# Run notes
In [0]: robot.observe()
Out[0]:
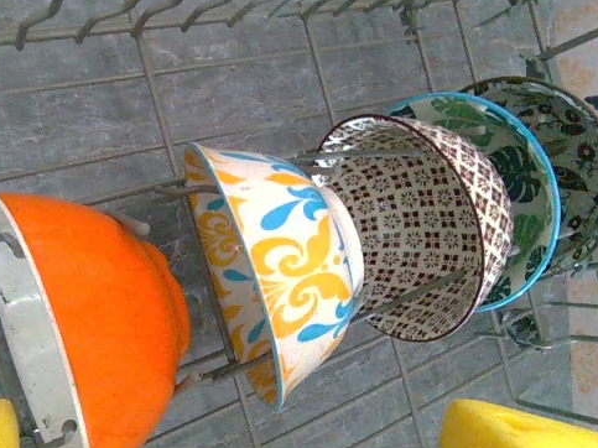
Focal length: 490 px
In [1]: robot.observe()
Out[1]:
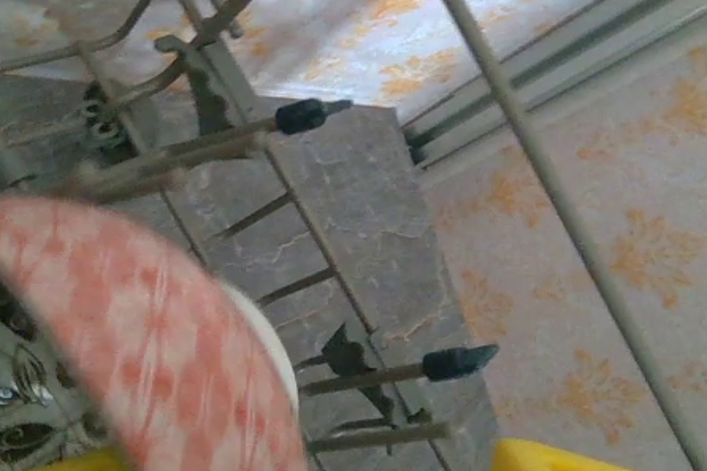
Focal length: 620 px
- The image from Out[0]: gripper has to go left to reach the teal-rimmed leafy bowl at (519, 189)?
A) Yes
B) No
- B)
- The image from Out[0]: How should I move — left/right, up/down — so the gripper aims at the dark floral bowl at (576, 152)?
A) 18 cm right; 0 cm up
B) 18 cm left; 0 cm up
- A)
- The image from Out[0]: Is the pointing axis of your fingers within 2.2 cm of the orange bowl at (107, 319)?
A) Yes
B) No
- B)
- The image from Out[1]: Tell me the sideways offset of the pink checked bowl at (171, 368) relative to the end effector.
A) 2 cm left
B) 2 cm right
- A)
